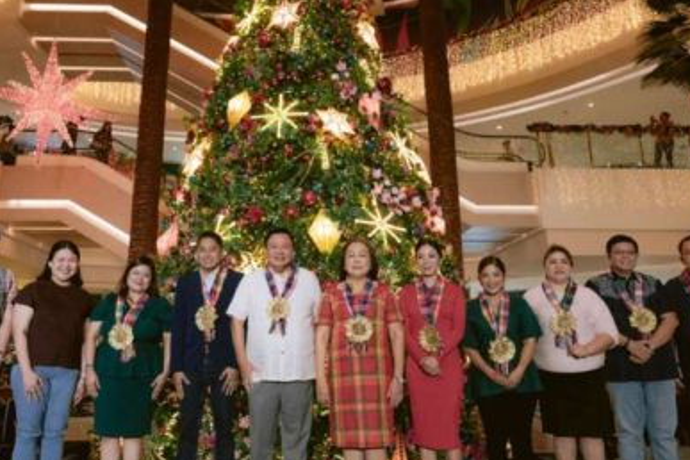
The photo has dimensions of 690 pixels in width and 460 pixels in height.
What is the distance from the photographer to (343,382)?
3.95 metres

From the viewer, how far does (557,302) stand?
14.2 ft

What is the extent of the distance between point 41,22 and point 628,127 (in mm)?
13603

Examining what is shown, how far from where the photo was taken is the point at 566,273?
14.2 feet

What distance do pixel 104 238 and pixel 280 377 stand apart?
9934mm

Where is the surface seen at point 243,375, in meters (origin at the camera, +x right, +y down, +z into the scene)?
(-0.66, 0.92, 3.93)

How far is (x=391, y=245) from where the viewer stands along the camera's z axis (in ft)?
18.2

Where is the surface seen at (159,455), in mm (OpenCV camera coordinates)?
(-1535, 1845, 5039)

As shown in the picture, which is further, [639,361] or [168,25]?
[168,25]

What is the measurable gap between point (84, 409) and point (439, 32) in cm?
988

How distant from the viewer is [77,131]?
14160 millimetres

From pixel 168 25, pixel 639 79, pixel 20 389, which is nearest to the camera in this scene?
pixel 20 389

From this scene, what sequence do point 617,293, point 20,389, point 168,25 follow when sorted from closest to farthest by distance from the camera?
point 20,389
point 617,293
point 168,25

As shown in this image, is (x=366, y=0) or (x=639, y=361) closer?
(x=639, y=361)

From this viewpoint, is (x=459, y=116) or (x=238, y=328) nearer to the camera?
(x=238, y=328)

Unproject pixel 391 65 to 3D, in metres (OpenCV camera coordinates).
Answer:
(1.34, -4.92, 18.13)

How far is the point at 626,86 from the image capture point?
16331mm

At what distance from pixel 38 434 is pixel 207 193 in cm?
250

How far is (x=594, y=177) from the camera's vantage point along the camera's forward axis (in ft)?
47.2

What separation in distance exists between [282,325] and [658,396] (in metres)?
2.67

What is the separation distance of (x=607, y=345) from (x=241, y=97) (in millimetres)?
3725

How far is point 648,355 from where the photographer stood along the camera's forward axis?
435cm

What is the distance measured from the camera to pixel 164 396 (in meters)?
5.03
